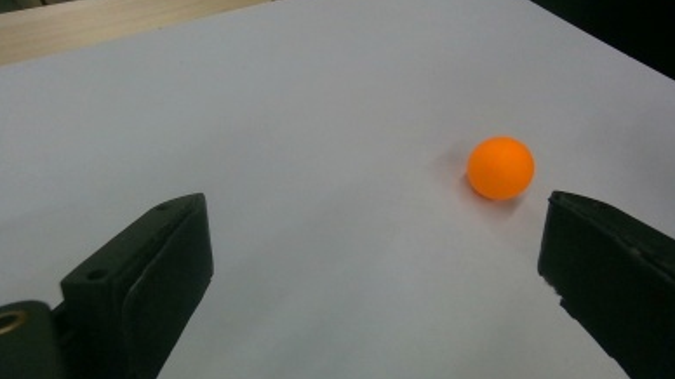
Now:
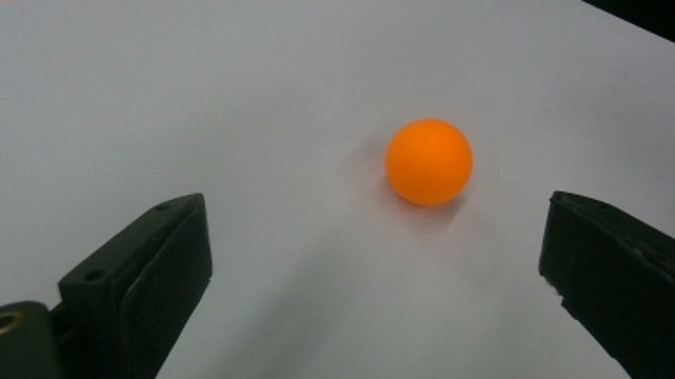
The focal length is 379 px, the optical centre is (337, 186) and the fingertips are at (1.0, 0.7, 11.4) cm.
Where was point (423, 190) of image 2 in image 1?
[497, 186]
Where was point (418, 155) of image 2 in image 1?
[496, 161]
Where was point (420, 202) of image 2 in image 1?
[491, 197]
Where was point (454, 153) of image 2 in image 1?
[521, 162]
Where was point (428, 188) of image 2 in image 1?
[501, 185]
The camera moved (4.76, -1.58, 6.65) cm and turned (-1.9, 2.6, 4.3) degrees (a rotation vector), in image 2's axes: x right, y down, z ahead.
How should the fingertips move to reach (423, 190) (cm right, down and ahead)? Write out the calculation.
Match in image 1: (497, 186)
Lens distortion: small
Without the rotation = (497, 186) rotated by (1.9, -2.6, -4.3) degrees = (476, 162)
Shift in x = 476 - 423 = 53 px
Pixels from centre = 476 - 337 = 139 px
Depth = (focal length × move right - pixels from centre × move ahead) / shift = (379 × 4.76 - 139 × 6.65) / 53 = (1804.04 - 924.35) / 53 = 879.69 / 53 = 16.6 cm
Right of the camera = (x - centre x) × depth / focal length = (423 - 337) × 16.6 / 379 = 3.8 cm
Down from the camera = (y - centre y) × depth / focal length = (190 - 186) × 16.6 / 379 = 0.2 cm
Offset = (right, down, depth) - fingertips = (3.8, 0.2, 16.6) - (1.0, 0.7, 11.4) = (2.8, -0.5, 5.2) cm
Between the fingers? no
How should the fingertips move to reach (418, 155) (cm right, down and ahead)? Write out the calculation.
Match in image 1: (496, 161)
Lens distortion: small
Without the rotation = (496, 161) rotated by (1.9, -2.6, -4.3) degrees = (474, 138)
Shift in x = 474 - 418 = 56 px
Pixels from centre = 474 - 337 = 137 px
Depth = (focal length × move right - pixels from centre × move ahead) / shift = (379 × 4.76 - 137 × 6.65) / 56 = (1804.04 - 911.05) / 56 = 892.99 / 56 = 15.9 cm
Right of the camera = (x - centre x) × depth / focal length = (418 - 337) × 15.9 / 379 = 3.4 cm
Down from the camera = (y - centre y) × depth / focal length = (155 - 186) × 15.9 / 379 = -1.3 cm
Offset = (right, down, depth) - fingertips = (3.4, -1.3, 15.9) - (1.0, 0.7, 11.4) = (2.4, -2.0, 4.5) cm
Between the fingers? no
